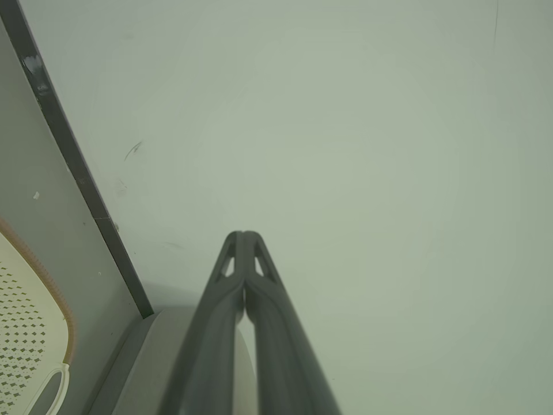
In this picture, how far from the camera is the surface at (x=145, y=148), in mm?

Approx. 592 millimeters.

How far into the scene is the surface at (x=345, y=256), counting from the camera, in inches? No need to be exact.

Approx. 28 inches.

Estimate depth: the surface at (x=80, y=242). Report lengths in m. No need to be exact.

Approx. 0.63 meters.

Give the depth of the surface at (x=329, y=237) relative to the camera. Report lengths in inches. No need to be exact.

Approx. 27 inches.

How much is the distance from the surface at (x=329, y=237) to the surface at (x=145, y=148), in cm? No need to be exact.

Approx. 46 centimeters.

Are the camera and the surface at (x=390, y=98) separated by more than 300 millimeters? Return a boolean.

True

